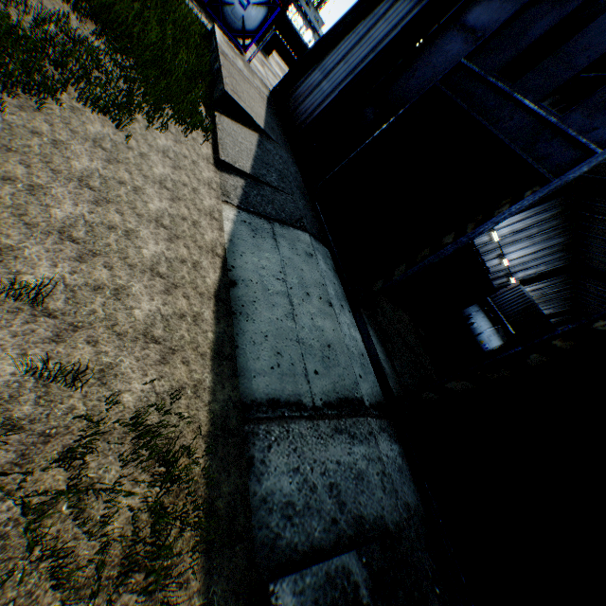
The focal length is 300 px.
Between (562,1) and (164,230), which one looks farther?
(562,1)

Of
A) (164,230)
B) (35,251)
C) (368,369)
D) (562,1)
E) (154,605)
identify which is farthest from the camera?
(562,1)

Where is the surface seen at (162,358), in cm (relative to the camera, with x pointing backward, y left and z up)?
(-343, 159, -63)

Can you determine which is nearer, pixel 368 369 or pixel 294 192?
pixel 368 369

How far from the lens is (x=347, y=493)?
3.99 m

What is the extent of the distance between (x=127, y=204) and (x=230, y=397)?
305 cm

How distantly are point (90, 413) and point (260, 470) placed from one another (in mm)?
1947

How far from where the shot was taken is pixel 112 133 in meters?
4.84

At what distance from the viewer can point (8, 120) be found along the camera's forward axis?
3512 mm

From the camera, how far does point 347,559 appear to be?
3.42 meters

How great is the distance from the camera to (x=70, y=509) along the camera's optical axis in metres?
2.21

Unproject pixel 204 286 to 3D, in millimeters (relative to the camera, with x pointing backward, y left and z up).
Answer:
(-4605, 1504, 252)

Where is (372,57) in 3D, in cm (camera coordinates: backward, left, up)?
(-1051, -241, 852)

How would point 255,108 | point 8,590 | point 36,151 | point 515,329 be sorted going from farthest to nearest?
point 515,329 > point 255,108 > point 36,151 > point 8,590

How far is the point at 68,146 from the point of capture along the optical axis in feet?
13.1

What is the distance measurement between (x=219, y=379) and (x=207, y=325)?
31.2 inches

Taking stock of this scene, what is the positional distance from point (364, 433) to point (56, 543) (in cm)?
381

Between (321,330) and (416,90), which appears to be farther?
(416,90)

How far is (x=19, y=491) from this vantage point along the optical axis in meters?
2.06

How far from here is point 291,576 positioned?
2.98 m

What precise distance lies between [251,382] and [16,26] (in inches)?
224

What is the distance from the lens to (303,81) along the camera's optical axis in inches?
520

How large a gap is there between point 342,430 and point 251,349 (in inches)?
71.8
